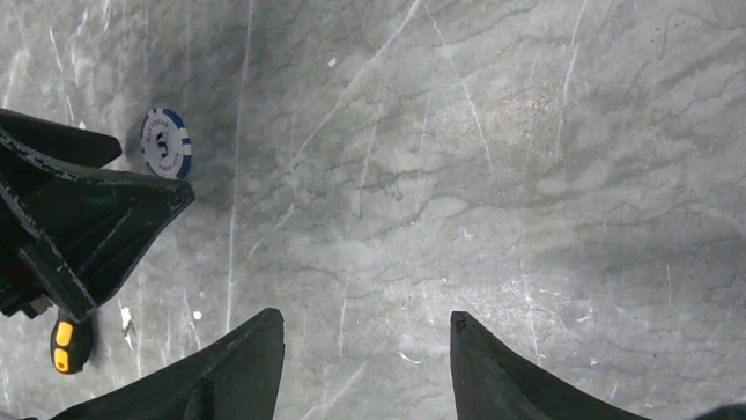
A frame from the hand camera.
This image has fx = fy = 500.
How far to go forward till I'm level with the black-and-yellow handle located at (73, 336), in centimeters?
Around 10.3 centimeters
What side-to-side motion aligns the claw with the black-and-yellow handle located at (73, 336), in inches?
8.6 inches left
